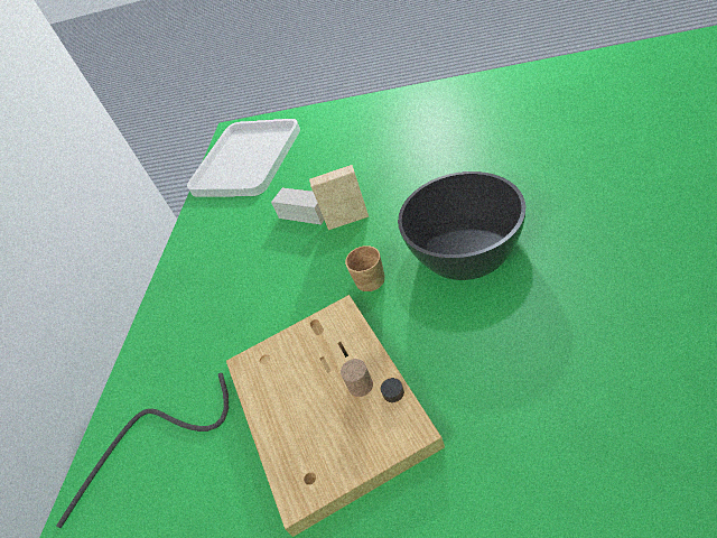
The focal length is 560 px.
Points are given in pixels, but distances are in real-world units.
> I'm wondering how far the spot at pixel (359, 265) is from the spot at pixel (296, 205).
15.0 centimetres.
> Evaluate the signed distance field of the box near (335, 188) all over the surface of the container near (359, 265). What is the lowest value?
9.6 centimetres.
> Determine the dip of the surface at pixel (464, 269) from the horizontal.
72 deg.
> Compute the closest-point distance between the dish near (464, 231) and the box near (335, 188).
8.1 centimetres.
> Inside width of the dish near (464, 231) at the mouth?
13.9 centimetres.
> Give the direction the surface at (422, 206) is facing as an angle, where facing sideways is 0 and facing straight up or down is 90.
16 deg.
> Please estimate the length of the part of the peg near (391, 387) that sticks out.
1.0 centimetres.
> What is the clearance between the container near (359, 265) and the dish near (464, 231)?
3.3 centimetres.
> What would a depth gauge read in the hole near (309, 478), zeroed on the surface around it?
1.2 centimetres.
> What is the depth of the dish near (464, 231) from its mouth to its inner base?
5.9 centimetres.
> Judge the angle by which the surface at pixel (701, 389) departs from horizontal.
0 deg.
